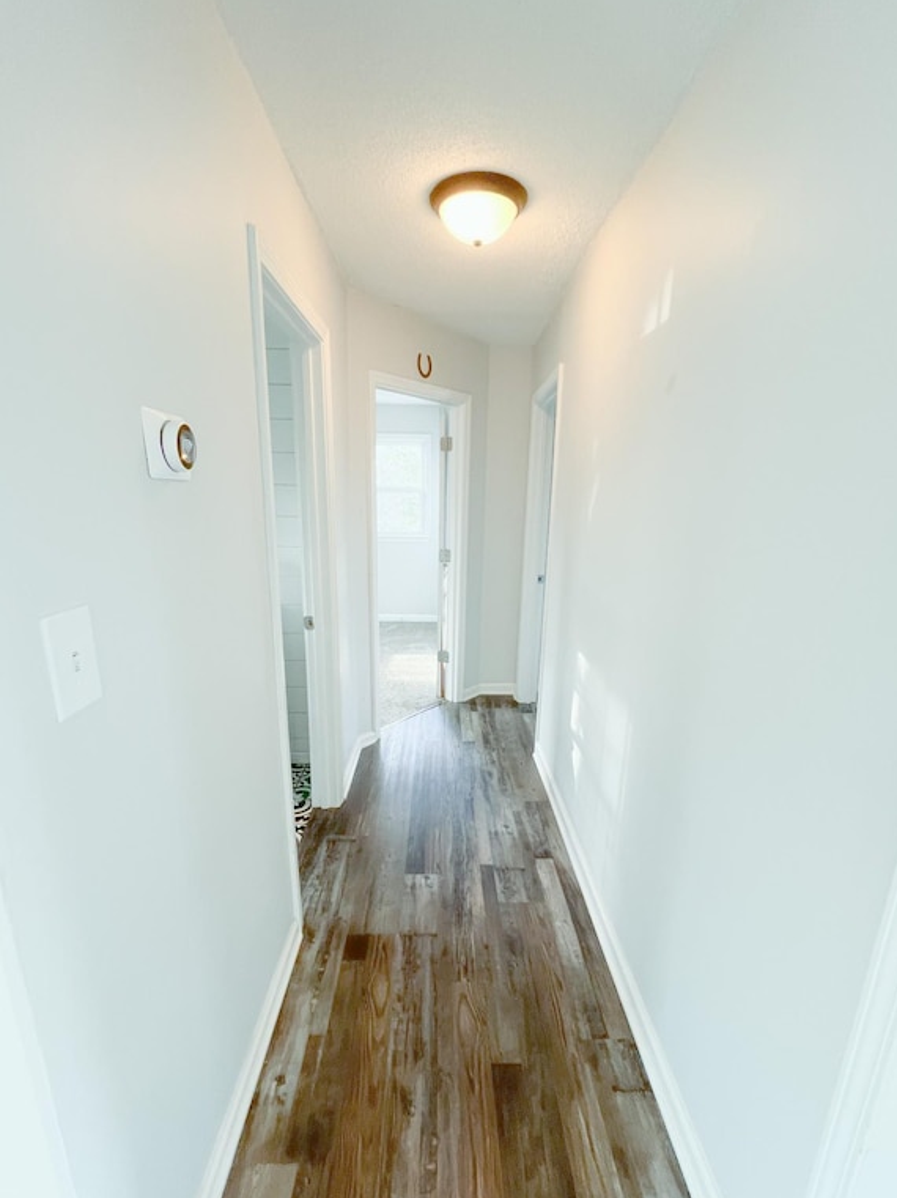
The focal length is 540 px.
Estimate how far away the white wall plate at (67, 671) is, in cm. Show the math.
Edges: (63, 611), (81, 712)
Actual size ~ 13.1 cm
Size in pixels = sqrt((81 - 63)**2 + (712 - 611)**2) = 103 px
Distance = focal length * actual size / size in pixels = 540 * 13.1 / 103 = 68.7 cm
